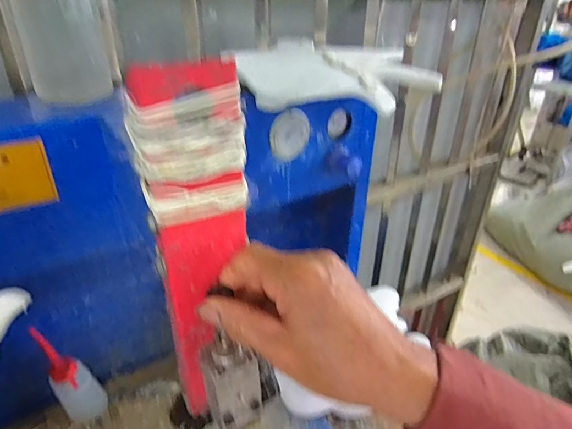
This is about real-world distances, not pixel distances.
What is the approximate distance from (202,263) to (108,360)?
1.529 feet

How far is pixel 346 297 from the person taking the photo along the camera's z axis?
9.27 inches

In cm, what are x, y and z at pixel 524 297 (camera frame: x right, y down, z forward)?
(103.2, 36.1, 175.0)

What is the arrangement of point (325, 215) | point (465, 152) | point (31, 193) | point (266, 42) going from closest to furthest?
point (31, 193), point (266, 42), point (325, 215), point (465, 152)

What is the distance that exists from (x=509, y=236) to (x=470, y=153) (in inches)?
52.02

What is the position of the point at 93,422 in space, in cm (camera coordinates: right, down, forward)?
(-27.8, 30.1, 58.5)

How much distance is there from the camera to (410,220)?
98.1 centimetres

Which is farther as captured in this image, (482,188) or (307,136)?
(482,188)

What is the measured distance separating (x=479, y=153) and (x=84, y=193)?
87.2 centimetres

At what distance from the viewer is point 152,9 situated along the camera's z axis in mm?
599

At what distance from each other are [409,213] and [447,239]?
22.8 cm

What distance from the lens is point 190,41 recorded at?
0.53 m

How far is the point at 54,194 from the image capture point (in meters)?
0.39

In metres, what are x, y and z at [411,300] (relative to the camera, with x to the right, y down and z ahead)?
(0.360, 0.246, 1.163)

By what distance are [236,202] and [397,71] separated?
34.3 cm

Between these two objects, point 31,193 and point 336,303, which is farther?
point 31,193

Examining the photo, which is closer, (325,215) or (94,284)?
(94,284)

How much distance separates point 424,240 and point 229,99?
952 mm

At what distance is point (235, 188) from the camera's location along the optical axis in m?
0.26

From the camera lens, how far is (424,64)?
82.0cm

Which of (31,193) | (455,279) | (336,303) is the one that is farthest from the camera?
(455,279)

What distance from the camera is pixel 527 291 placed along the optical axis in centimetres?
176.6

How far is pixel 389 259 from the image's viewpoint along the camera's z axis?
39.65 inches
